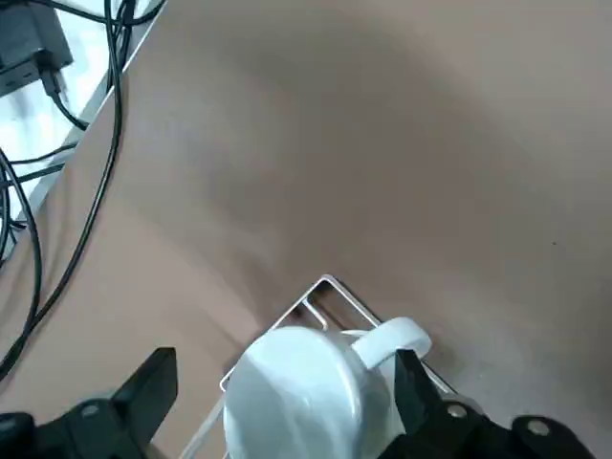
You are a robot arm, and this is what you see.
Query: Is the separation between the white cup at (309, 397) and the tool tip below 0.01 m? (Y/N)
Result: N
